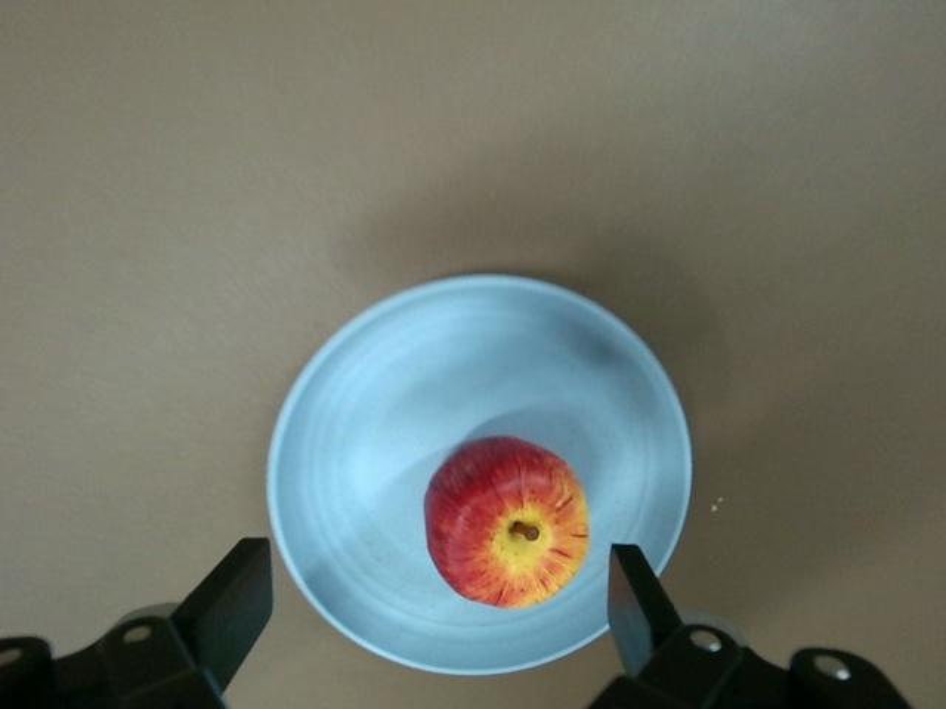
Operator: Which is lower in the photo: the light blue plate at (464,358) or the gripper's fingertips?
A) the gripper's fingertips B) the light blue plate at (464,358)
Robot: A
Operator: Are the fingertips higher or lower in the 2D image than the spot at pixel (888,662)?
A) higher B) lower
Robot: A
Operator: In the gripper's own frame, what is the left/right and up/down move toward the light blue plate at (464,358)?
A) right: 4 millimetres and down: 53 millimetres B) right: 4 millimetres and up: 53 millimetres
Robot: B
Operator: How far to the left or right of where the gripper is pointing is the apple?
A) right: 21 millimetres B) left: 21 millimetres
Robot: A
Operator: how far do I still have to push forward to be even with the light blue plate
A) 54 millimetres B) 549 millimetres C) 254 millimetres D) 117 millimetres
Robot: D
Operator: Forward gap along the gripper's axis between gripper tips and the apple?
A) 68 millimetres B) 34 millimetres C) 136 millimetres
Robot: A
